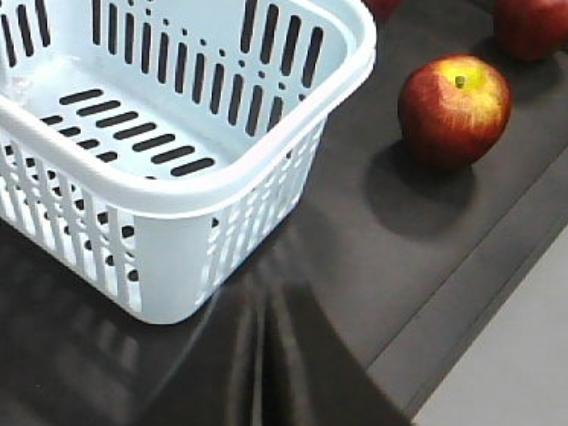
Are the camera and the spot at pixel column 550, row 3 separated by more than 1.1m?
No.
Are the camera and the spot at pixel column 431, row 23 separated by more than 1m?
No.
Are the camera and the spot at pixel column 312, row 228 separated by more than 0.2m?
Yes.
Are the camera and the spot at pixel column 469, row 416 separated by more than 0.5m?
Yes.
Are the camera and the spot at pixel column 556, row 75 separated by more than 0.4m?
Yes.
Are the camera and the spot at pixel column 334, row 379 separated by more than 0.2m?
No.
